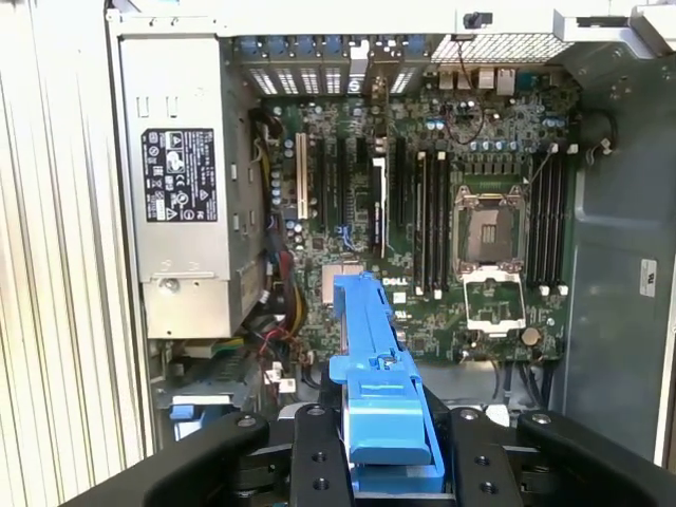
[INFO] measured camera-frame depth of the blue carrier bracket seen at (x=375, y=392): 12 centimetres
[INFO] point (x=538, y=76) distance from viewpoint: 42 centimetres
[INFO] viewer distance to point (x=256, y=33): 28 centimetres
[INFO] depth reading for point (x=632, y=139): 37 centimetres
